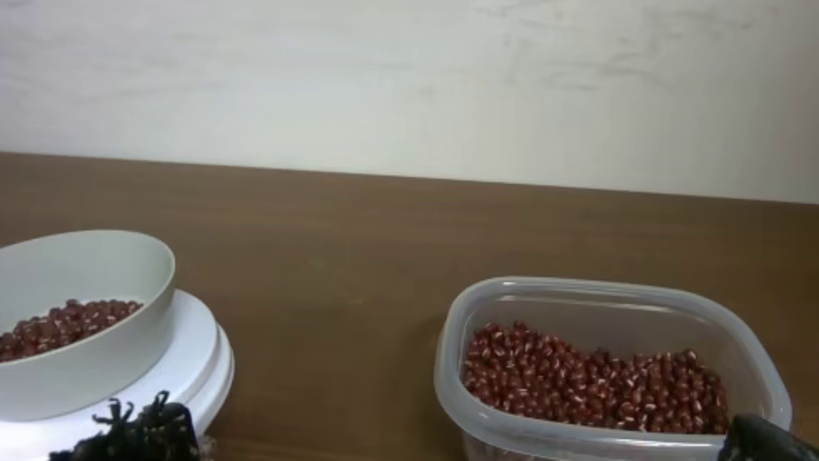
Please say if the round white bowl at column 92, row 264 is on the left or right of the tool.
left
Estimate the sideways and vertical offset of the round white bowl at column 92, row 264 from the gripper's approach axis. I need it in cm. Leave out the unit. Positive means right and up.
-22.6, -7.8
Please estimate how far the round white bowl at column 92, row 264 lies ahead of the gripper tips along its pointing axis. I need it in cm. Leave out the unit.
21.5
